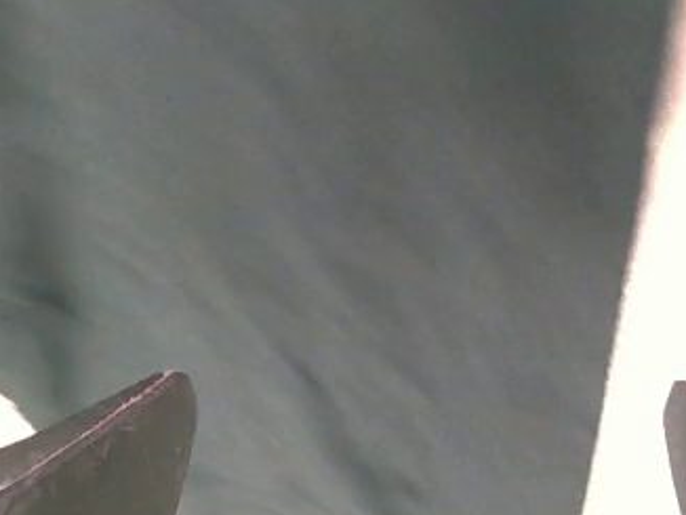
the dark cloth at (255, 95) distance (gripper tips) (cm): 9
